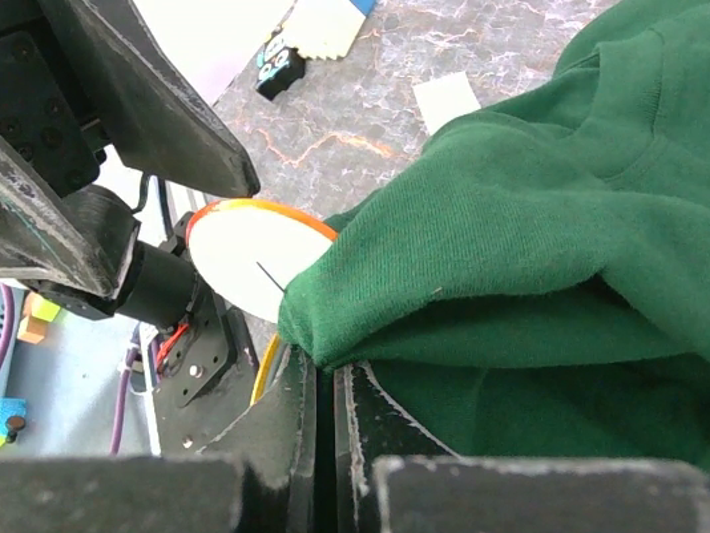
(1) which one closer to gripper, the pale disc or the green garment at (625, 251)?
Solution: The pale disc.
